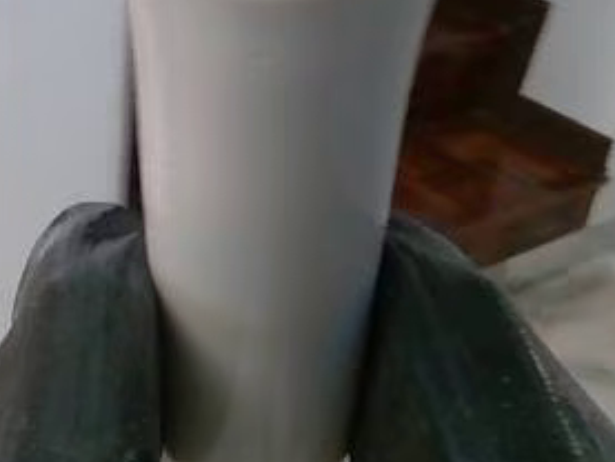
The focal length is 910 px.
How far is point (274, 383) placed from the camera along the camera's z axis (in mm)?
80

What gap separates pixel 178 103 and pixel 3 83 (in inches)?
28.33

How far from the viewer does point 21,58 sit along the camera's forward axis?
0.732 m

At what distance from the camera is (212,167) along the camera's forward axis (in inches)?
2.67

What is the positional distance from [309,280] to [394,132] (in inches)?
0.54

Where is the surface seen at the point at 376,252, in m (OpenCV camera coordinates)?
(0.006, 0.002, 0.080)

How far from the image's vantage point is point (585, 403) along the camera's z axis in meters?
0.071

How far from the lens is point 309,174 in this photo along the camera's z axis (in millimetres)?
68

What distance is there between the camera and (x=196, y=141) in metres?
0.067

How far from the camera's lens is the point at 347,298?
0.078 metres

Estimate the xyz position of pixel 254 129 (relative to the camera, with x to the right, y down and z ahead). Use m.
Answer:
(-0.004, -0.007, 0.065)

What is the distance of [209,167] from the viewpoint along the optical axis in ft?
0.223

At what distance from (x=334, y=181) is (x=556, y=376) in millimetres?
22

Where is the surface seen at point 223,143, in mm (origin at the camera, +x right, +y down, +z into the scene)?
(-6, -6, 66)

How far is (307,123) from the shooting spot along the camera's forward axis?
0.214 ft
